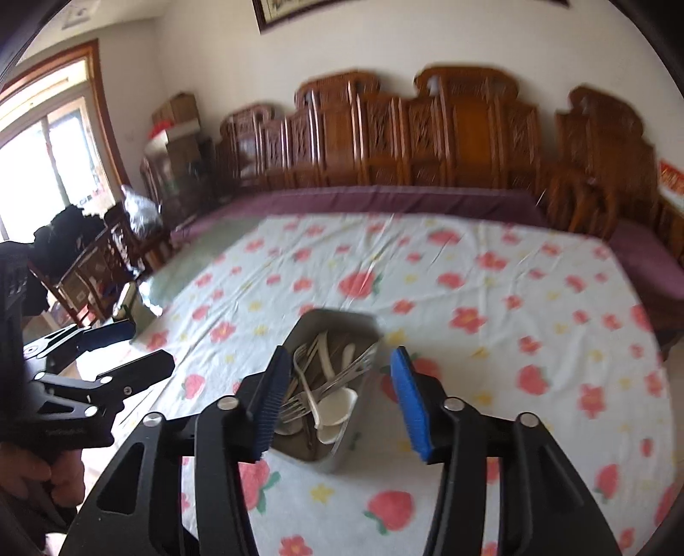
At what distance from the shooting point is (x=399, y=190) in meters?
1.183

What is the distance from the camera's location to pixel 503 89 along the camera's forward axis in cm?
77.9

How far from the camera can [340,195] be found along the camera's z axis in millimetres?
1269

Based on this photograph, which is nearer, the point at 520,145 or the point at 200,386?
the point at 200,386

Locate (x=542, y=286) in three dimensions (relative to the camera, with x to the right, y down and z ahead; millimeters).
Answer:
(379, -4, 389)

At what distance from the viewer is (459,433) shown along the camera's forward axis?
2.66 inches

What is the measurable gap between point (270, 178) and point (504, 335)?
5.341 ft

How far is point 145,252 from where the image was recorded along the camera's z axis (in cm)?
146.9

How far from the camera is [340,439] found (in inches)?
8.78

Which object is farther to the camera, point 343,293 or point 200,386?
point 343,293

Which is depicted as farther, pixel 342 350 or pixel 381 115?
pixel 381 115

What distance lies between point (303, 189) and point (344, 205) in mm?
477

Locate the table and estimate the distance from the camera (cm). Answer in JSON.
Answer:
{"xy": [513, 342], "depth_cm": 32.2}

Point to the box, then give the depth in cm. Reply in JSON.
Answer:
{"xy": [345, 435], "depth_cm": 23.4}

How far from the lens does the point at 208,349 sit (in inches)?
16.96

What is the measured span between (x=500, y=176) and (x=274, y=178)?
1.323m

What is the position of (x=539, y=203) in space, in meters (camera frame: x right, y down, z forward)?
(0.854, -0.365, 0.853)

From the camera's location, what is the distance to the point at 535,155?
2.790 feet

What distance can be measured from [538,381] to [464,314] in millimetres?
164
